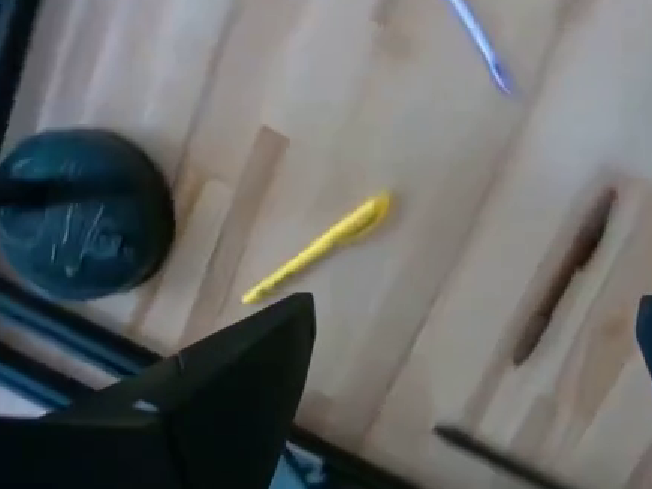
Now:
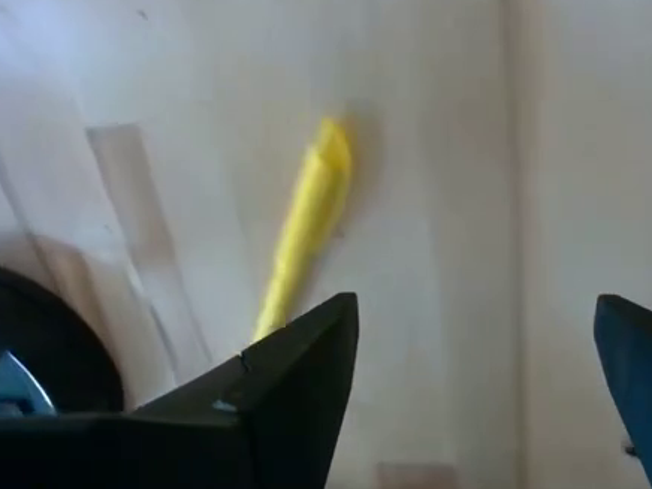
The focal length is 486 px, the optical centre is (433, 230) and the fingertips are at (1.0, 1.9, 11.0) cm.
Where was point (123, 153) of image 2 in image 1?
[270, 147]
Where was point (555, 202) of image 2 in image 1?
[464, 282]
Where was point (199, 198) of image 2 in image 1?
[297, 188]
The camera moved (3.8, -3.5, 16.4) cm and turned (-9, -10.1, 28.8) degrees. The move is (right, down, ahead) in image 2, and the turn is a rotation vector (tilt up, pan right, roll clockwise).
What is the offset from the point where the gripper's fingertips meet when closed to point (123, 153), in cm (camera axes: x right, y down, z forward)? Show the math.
Same point in image 1: (270, 147)
Lens distortion: small
Without the rotation = (270, 147) rotated by (9, 10.1, -28.8) degrees = (317, 142)
Parallax in x = 317 - 123 = 194 px
Pixels from centre = 317 - 433 = -116 px
Depth = (focal length * move right - pixels from centre * move ahead) / parallax = (486 * 3.8 - (-116) * 16.4) / 194 = (1846.8 - (-1902.4)) / 194 = 3749.2 / 194 = 19.3 cm
Right of the camera ~ -12.5 cm
Down from the camera ~ -3.1 cm
From the fingertips = (right, down, depth) - fingertips = (-12.5, -3.1, 19.3) - (1.0, 1.9, 11.0) = (-13.5, -5.0, 8.3) cm
Would closing now pinch that exact spot? no
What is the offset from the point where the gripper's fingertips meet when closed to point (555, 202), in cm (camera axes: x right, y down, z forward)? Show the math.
Same point in image 1: (464, 282)
Lens distortion: small
Without the rotation = (464, 282) rotated by (9, 10.1, -28.8) degrees = (551, 165)
Parallax in y = 165 - 202 = -37 px
Pixels from centre = 165 - 230 = -65 px
Depth = (focal length * move down - pixels from centre * move ahead) / parallax = (486 * (-3.5) - (-65) * 16.4) / (-37) = (-1701 - (-1066)) / (-37) = -635 / (-37) = 17.2 cm
Right of the camera = (x - centre x) * depth / focal length = (555 - 433) * 17.2 / 486 = 4.3 cm
Down from the camera = (y - centre y) * depth / focal length = (202 - 230) * 17.2 / 486 = -1.0 cm
From the fingertips = (right, down, depth) - fingertips = (4.3, -1.0, 17.2) - (1.0, 1.9, 11.0) = (3.3, -2.9, 6.2) cm
Would closing now pinch that exact spot? no
